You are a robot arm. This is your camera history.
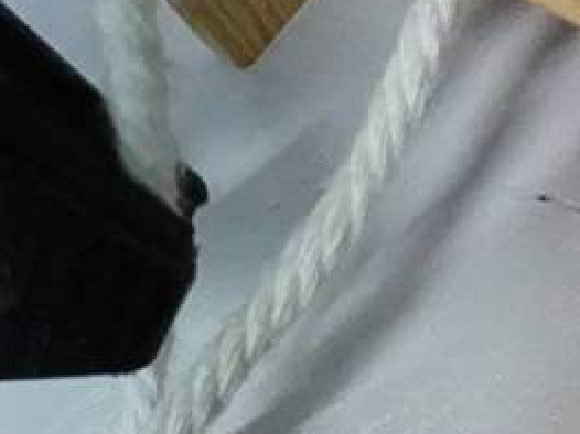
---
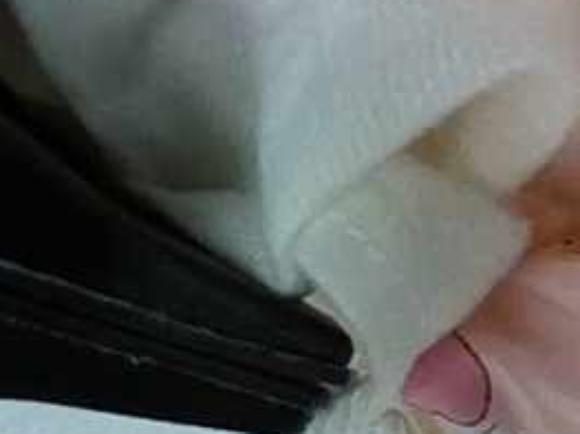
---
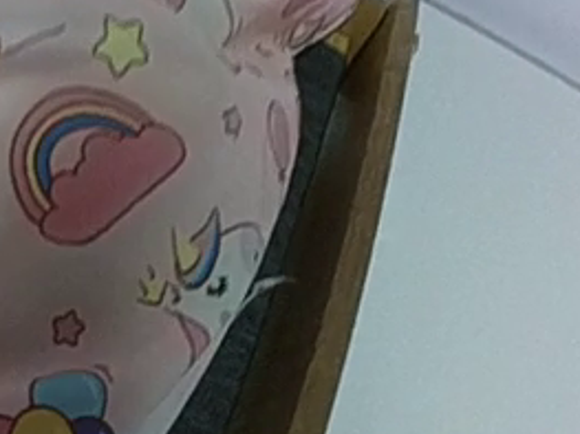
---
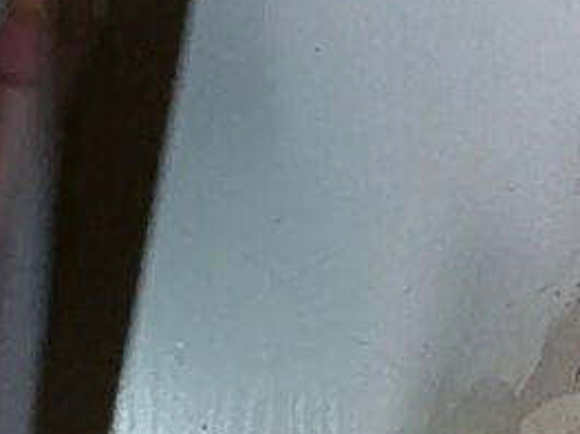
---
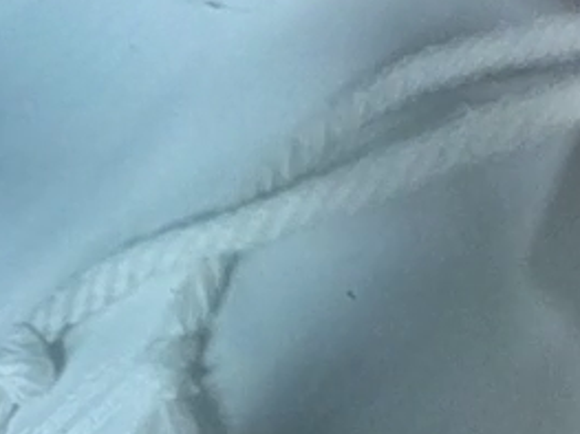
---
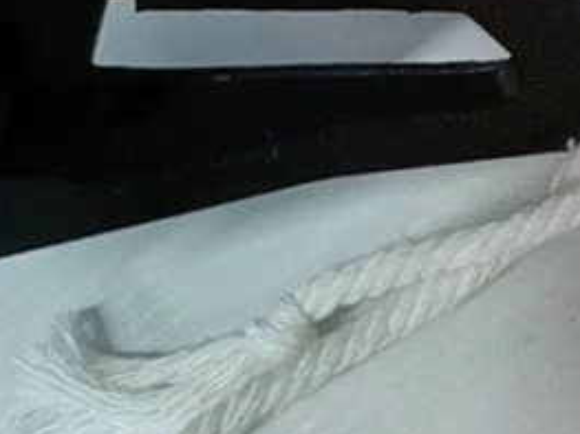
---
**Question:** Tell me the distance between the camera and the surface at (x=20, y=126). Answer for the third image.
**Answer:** 13.7cm

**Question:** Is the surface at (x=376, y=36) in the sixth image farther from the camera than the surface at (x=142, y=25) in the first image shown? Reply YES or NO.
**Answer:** YES

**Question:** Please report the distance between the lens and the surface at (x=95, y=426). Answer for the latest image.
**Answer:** 11.5cm

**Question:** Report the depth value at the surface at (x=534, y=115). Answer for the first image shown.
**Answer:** 10.5cm

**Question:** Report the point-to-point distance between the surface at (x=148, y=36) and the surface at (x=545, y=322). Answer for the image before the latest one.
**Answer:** 7.6cm

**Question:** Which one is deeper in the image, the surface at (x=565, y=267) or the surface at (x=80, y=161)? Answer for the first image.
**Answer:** the surface at (x=565, y=267)

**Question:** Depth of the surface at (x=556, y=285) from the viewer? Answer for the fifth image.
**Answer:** 10.8cm

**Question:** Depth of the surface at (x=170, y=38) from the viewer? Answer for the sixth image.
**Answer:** 13.7cm

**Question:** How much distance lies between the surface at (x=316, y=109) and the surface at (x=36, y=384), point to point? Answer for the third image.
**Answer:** 18.8cm

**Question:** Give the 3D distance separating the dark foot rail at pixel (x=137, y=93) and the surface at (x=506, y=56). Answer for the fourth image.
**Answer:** 10.6cm

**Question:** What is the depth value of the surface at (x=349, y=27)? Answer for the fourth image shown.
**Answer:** 19.7cm

